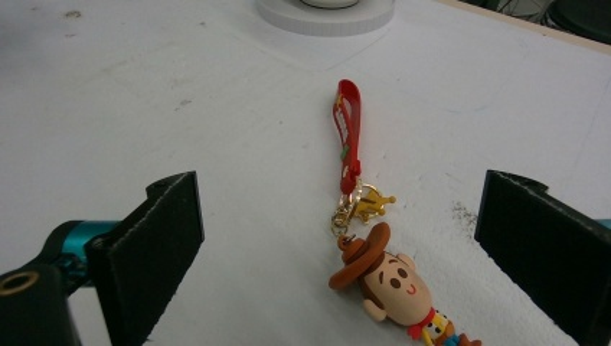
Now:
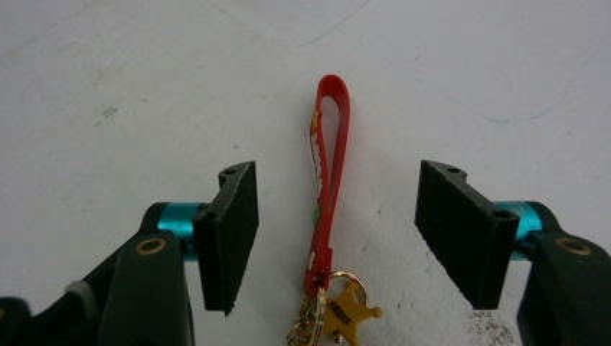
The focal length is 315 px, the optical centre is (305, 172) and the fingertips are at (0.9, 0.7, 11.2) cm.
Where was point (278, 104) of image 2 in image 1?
[308, 101]
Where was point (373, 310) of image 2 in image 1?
[390, 198]
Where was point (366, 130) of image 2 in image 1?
[369, 115]
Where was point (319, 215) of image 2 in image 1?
[347, 149]
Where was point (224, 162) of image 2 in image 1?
[273, 130]
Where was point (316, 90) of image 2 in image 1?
[337, 87]
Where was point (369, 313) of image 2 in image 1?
[387, 200]
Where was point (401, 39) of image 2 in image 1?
[387, 69]
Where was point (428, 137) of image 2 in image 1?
[410, 120]
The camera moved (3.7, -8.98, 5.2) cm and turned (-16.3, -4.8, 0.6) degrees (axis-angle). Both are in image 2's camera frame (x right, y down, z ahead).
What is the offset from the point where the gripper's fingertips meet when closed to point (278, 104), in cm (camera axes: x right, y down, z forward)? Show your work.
Same point in image 1: (308, 101)
Lens distortion: small
Corrected for the turn = (308, 101) rotated by (16.3, 4.8, -0.6) degrees = (335, -3)
Shift in y = -3 - 104 = -107 px
Pixels from centre = -3 - 172 = -175 px
Depth = (focal length * move down - pixels from centre * move ahead) / shift = (315 * (-8.98) - (-175) * 5.2) / (-107) = (-2828.7 - (-910)) / (-107) = -1918.7 / (-107) = 17.9 cm
Right of the camera = (x - centre x) * depth / focal length = (278 - 305) * 17.9 / 315 = -1.5 cm
Down from the camera = (y - centre y) * depth / focal length = (104 - 172) * 17.9 / 315 = -3.9 cm
Offset = (right, down, depth) - fingertips = (-1.5, -3.9, 17.9) - (0.9, 0.7, 11.2) = (-2.4, -4.6, 6.7) cm
Between the fingers? no
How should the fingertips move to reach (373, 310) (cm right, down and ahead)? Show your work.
Same point in image 1: (390, 198)
Lens distortion: small
Corrected for the turn = (390, 198) rotated by (16.3, 4.8, -0.6) degrees = (421, 106)
Shift in y = 106 - 310 = -204 px
Pixels from centre = 106 - 172 = -66 px
Depth = (focal length * move down - pixels from centre * move ahead) / shift = (315 * (-8.98) - (-66) * 5.2) / (-204) = (-2828.7 - (-343.2)) / (-204) = -2485.5 / (-204) = 12.2 cm
Right of the camera = (x - centre x) * depth / focal length = (373 - 305) * 12.2 / 315 = 2.6 cm
Down from the camera = (y - centre y) * depth / focal length = (310 - 172) * 12.2 / 315 = 5.3 cm
Offset = (right, down, depth) - fingertips = (2.6, 5.3, 12.2) - (0.9, 0.7, 11.2) = (1.7, 4.6, 1.0) cm
Between the fingers? no
